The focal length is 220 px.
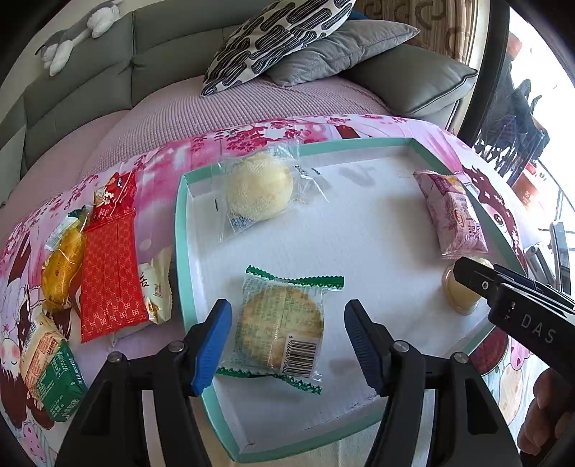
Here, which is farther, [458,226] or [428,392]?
[458,226]

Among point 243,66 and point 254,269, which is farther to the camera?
point 243,66

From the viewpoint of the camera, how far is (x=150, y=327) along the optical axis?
0.452 feet

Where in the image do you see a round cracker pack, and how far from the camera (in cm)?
(279, 329), 11.9 cm

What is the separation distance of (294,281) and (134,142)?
0.40 metres

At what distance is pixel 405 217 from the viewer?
0.634 feet

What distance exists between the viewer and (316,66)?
1.169 ft

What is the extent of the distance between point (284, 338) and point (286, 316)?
0.043 feet

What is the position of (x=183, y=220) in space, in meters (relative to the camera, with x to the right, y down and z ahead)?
(-0.085, -0.023, 0.168)

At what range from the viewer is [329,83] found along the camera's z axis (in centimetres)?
39.7

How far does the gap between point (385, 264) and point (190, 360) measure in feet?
0.50

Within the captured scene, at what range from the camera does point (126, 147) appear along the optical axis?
30.3 cm

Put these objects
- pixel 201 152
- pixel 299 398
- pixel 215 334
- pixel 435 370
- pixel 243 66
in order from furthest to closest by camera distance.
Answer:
pixel 243 66
pixel 201 152
pixel 299 398
pixel 215 334
pixel 435 370

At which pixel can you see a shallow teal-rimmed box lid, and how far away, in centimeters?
(182, 201), 17.5 centimeters

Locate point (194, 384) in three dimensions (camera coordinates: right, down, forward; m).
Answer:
(-0.032, 0.048, 0.061)

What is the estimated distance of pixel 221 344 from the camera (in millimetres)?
96

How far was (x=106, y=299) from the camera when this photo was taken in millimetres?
113

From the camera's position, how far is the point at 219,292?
15.4cm

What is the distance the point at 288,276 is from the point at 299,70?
17.29 inches
